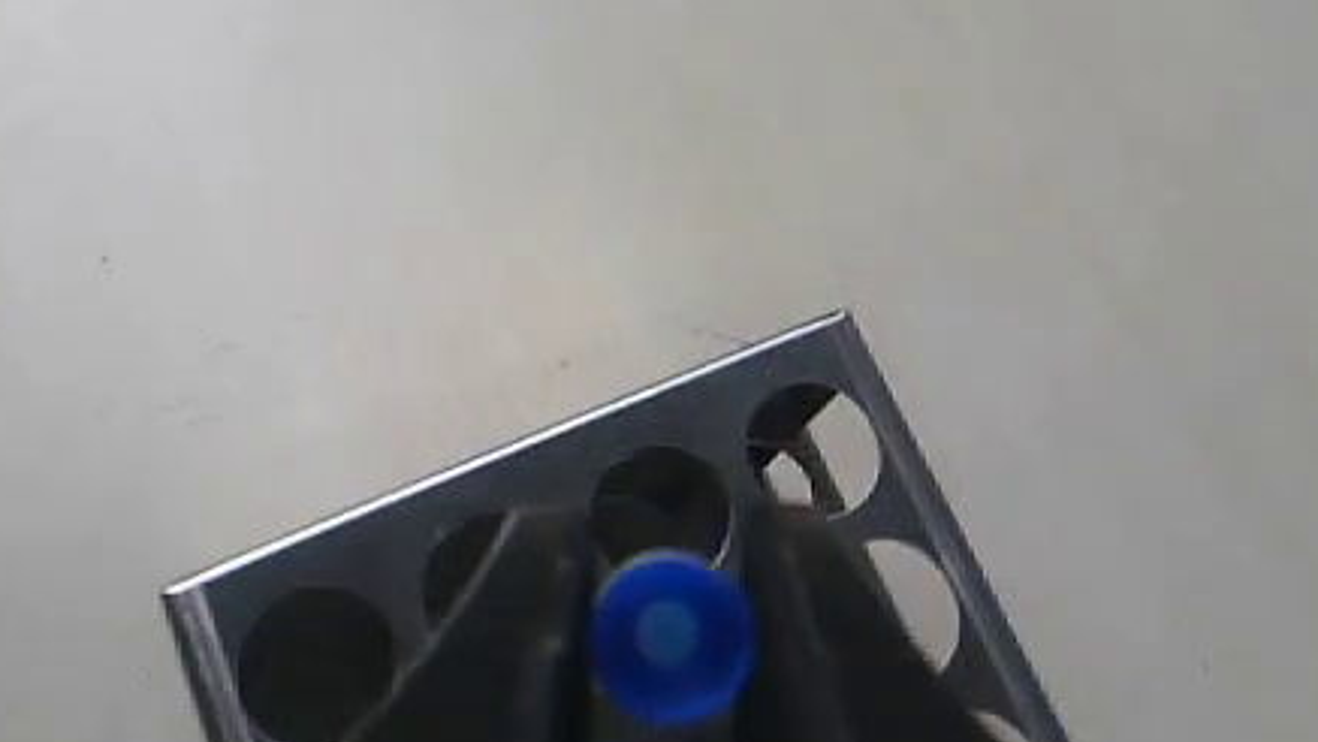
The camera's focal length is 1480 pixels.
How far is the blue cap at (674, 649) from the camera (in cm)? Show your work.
Actual size ≈ 1.3 cm
Opposite edges: (674, 553), (674, 725)
Size in pixels = 725 − 553 = 172 px
Distance = focal length × actual size / size in pixels = 1480 × 1.3 / 172 = 11.2 cm
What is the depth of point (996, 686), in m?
0.22
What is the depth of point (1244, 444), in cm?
34.1
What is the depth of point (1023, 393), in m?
0.34
